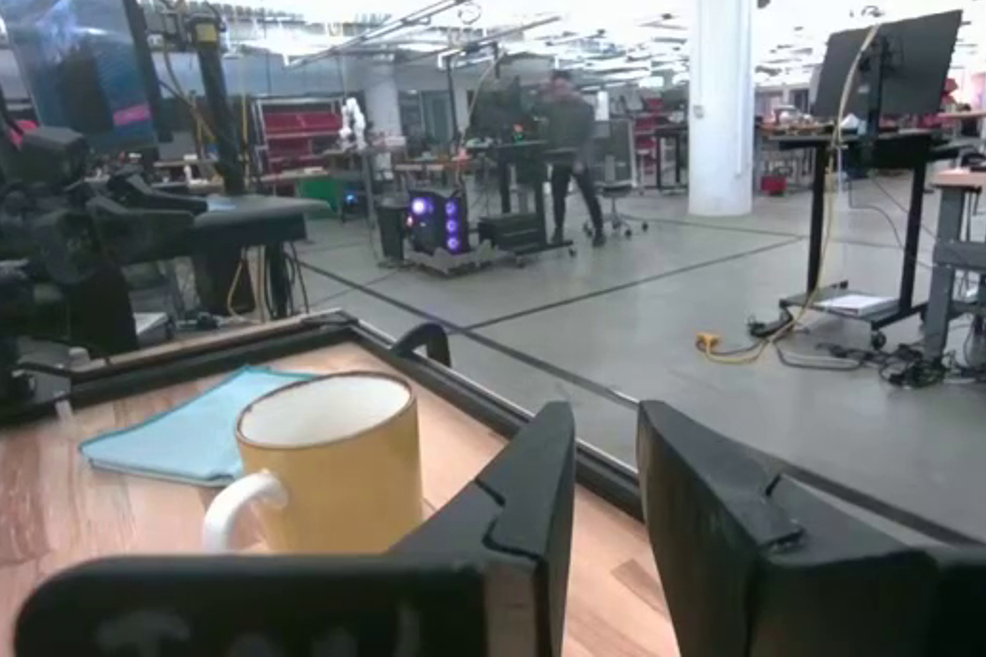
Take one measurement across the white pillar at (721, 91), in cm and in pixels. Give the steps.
Physical size ≈ 48.7 cm
Endpoints: (692, 91), (753, 91)
Size in pixels = 753 - 692 = 61 px
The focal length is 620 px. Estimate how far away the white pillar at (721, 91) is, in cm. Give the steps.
Depth = focal length * physical size / size in pixels = 620 * 48.7 / 61 = 495.0 cm
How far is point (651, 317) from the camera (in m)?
3.521
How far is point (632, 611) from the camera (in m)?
0.336
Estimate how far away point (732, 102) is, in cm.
506.3
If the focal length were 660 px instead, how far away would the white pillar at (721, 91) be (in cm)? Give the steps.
Depth = focal length * physical size / size in pixels = 660 * 48.7 / 61 = 526.9 cm
